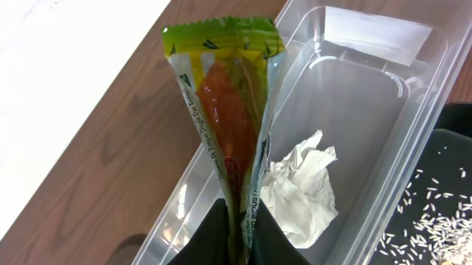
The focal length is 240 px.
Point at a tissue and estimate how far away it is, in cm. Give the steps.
Position in the image: (297, 195)
Edge pixels: (286, 157), (330, 221)
Apparent span = sqrt((330 - 286)**2 + (221 - 157)**2) = 78 px
Physical span ~ 7.3 cm
Distance from the camera = focal length * physical span / apparent span = 240 * 7.3 / 78 = 22.5 cm
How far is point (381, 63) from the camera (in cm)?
25.9
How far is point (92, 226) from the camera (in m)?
0.332
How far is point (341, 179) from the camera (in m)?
0.243
